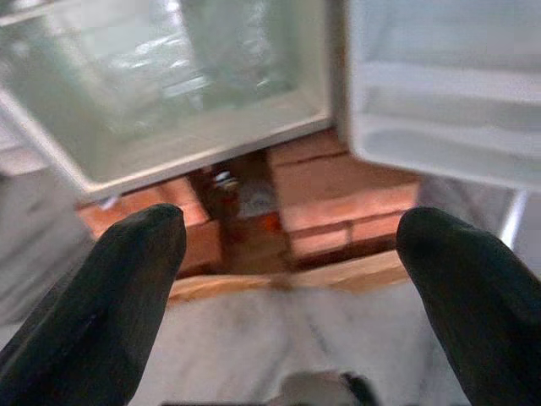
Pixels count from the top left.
[INFO] the spot at (19, 23) depth estimate: 42.8 centimeters
[INFO] the spot at (116, 197) distance from lens: 57.3 centimeters
[INFO] closer to viewer the spot at (504, 375) vs the spot at (224, 71): the spot at (504, 375)
[INFO] viewer distance to the spot at (352, 103): 36.8 centimeters
[INFO] depth difference (the spot at (341, 202) farther than the spot at (433, 273)): 42.4 centimeters
[INFO] the spot at (352, 103) to the spot at (341, 202) dist: 17.5 centimeters
